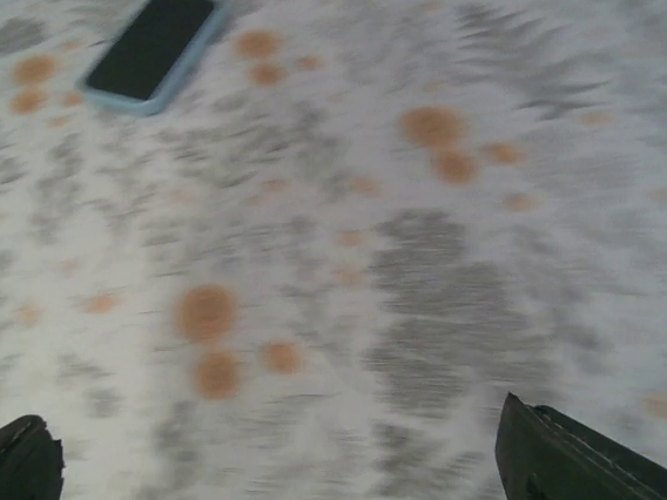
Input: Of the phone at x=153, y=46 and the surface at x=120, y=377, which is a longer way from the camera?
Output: The phone at x=153, y=46
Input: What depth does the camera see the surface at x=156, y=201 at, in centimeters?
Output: 34.7 centimeters
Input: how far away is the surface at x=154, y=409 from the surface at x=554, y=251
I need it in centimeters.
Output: 26.5 centimeters
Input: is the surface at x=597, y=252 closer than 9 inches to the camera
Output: No
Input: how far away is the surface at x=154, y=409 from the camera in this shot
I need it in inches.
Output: 10.7 inches
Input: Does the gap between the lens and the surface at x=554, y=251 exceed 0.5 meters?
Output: No
